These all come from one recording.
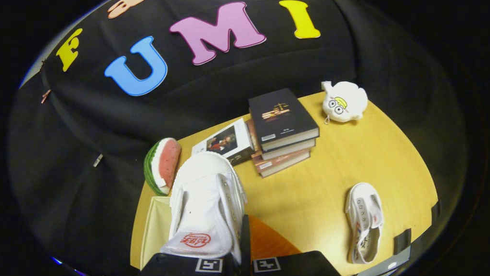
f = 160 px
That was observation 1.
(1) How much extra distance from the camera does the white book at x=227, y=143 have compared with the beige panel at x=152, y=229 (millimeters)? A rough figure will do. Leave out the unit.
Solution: 258
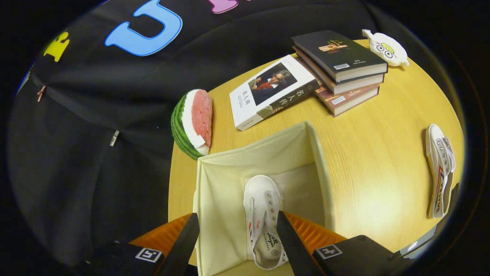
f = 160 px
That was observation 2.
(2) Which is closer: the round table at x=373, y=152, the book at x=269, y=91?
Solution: round table
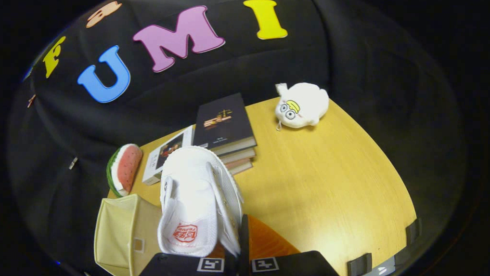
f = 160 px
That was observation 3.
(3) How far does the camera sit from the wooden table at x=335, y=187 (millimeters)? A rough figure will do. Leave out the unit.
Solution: 327
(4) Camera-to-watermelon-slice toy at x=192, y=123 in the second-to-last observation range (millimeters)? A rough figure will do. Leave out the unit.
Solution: 467
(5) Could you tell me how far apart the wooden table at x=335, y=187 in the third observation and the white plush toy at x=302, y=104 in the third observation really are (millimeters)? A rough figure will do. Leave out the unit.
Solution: 291
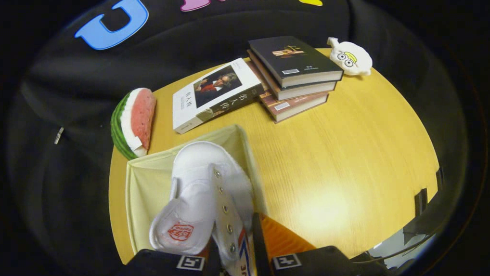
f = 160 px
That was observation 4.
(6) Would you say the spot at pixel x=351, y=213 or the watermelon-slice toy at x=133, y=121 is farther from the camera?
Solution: watermelon-slice toy at x=133, y=121
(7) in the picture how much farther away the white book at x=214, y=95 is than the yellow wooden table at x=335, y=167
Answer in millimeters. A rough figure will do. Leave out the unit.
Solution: 89
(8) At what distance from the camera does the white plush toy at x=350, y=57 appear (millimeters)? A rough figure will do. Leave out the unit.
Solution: 366
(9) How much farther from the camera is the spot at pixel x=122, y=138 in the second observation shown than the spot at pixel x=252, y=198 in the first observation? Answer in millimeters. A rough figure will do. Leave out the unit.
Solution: 410
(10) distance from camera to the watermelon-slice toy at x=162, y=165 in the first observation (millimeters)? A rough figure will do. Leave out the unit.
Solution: 557
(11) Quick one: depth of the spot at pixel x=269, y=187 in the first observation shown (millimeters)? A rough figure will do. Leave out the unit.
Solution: 430
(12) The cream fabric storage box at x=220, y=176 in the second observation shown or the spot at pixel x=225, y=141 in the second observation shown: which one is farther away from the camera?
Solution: spot at pixel x=225, y=141 in the second observation shown
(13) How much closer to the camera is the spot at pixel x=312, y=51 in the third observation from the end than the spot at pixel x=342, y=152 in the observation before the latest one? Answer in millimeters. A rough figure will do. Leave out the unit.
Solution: 68
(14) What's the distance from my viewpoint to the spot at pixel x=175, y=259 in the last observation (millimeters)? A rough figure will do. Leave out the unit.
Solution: 52
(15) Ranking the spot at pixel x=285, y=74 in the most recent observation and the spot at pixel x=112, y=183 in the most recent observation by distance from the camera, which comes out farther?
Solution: spot at pixel x=112, y=183 in the most recent observation
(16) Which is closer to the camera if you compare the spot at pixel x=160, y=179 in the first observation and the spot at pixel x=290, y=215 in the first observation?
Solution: spot at pixel x=290, y=215 in the first observation
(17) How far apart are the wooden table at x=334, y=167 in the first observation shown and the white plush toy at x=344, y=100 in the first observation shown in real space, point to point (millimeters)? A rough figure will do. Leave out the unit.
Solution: 266
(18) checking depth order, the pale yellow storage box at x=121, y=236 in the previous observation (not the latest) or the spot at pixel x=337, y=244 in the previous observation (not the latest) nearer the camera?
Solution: spot at pixel x=337, y=244 in the previous observation (not the latest)
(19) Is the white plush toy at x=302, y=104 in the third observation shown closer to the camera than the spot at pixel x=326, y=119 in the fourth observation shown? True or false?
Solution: False.
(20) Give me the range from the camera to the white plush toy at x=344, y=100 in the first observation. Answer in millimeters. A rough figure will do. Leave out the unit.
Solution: 458
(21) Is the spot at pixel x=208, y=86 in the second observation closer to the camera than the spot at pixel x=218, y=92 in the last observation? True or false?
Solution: False.
